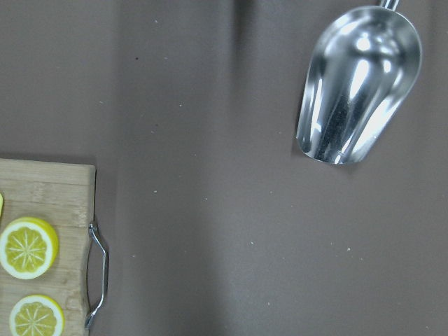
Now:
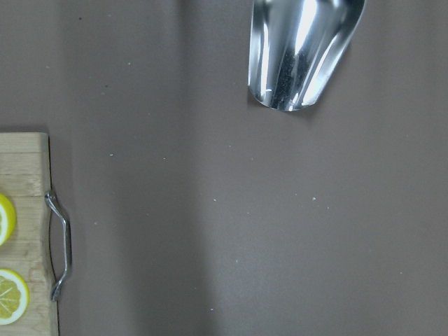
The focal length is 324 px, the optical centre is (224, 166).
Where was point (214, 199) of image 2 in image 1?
[251, 242]
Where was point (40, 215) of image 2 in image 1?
[83, 245]
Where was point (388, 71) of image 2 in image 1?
[430, 132]
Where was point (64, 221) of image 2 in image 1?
[104, 252]
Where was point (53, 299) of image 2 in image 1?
[87, 328]
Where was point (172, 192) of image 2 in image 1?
[211, 232]
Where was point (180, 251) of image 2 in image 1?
[214, 290]
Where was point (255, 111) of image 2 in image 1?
[298, 161]
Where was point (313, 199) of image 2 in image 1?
[348, 249]
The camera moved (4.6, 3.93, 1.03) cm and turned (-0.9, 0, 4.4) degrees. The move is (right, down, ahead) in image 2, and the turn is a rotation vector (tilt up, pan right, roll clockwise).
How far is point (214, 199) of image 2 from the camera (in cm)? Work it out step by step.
Match in image 1: (251, 242)
Lens distortion: small
With the camera's turn undone = (251, 242) rotated by (0.9, 0, -4.4) degrees = (256, 234)
Disparity in x = 256 - 214 = 42 px
Pixels from centre = 256 - 224 = 32 px
Depth = (focal length · move right - pixels from centre · move ahead) / disparity = (324 · 4.6 - 32 · 1.03) / 42 = (1490.4 - 32.96) / 42 = 1457.44 / 42 = 34.7 cm
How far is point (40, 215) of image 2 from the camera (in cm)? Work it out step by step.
Match in image 1: (83, 245)
Lens distortion: small
With the camera's turn undone = (83, 245) rotated by (0.9, 0, -4.4) degrees = (90, 250)
Disparity in x = 90 - 40 = 50 px
Pixels from centre = 90 - 224 = -134 px
Depth = (focal length · move right - pixels from centre · move ahead) / disparity = (324 · 4.6 - (-134) · 1.03) / 50 = (1490.4 - (-138.02)) / 50 = 1628.42 / 50 = 32.6 cm
